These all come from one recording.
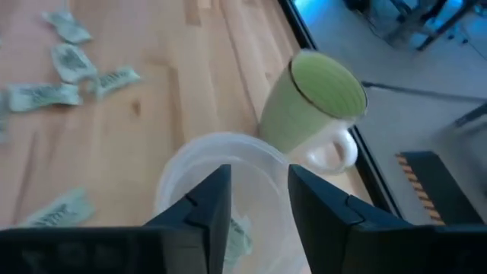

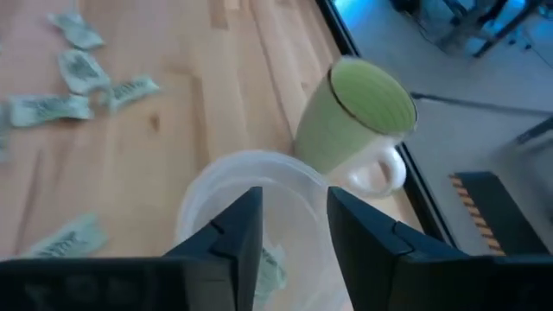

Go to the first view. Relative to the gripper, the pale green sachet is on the left.
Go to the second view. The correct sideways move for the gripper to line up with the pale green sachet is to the left.
